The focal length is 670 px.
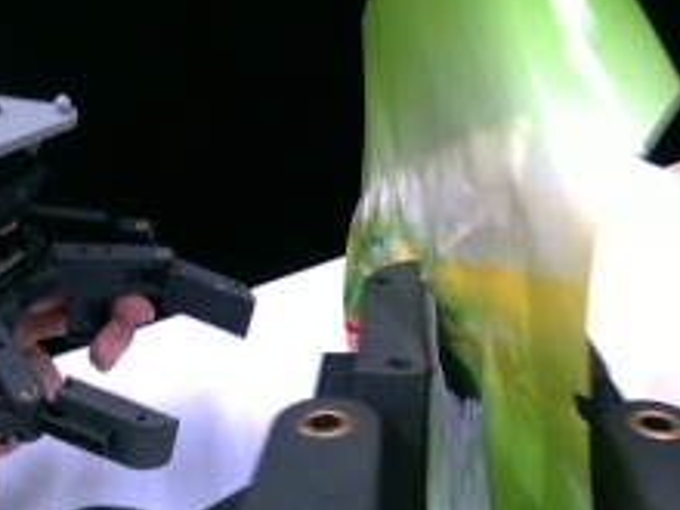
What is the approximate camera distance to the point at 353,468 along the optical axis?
0.064m

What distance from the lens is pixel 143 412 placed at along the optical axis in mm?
225

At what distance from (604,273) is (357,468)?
379mm

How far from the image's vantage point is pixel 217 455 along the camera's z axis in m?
0.344

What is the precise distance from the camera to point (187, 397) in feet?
1.284

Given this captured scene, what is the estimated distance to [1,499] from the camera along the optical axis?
359 mm

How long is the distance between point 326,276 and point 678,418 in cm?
41.0

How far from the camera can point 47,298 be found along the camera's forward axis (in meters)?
0.280

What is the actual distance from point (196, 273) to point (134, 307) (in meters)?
0.031

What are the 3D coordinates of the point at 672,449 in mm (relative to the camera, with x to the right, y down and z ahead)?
(34, 20, 64)

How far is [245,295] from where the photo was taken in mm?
295

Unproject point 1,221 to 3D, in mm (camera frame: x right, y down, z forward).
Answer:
(-121, -12, 253)

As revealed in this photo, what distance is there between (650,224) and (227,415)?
0.304 meters

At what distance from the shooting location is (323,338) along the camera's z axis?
41.3 cm

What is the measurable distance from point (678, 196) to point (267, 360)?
312mm

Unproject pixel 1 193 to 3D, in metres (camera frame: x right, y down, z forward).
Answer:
(-0.115, -0.021, 0.240)

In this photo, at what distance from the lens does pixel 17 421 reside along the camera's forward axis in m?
0.222
